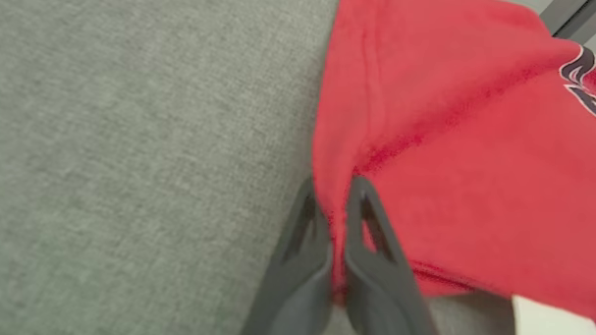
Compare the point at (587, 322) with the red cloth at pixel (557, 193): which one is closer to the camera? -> the point at (587, 322)
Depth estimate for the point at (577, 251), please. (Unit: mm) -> 142 millimeters
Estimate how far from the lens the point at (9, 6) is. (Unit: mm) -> 136 millimeters
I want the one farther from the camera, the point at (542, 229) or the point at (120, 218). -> the point at (542, 229)
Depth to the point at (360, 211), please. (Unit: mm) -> 93 millimeters
